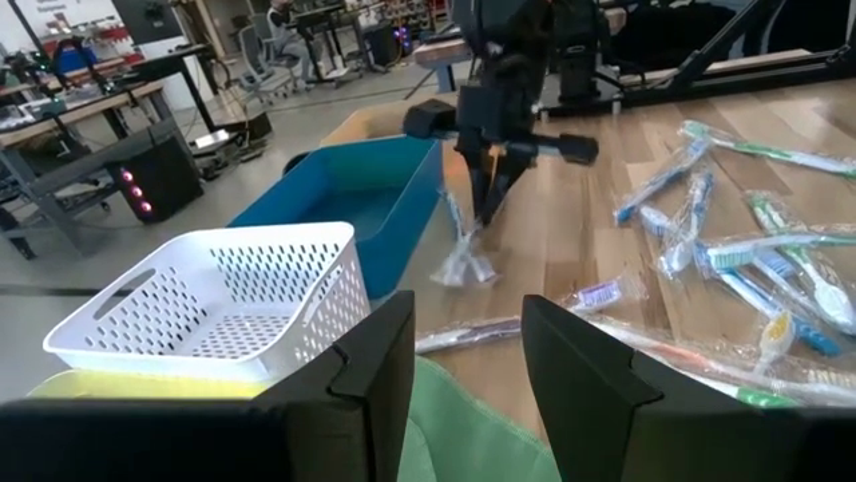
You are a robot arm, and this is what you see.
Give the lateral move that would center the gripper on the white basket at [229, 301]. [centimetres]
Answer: 21.0 cm left.
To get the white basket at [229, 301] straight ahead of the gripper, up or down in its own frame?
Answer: Down.
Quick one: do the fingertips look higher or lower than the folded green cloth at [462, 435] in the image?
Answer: Higher.
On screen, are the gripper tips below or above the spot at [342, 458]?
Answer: Above.
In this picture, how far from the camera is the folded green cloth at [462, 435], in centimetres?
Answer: 26.2 cm.
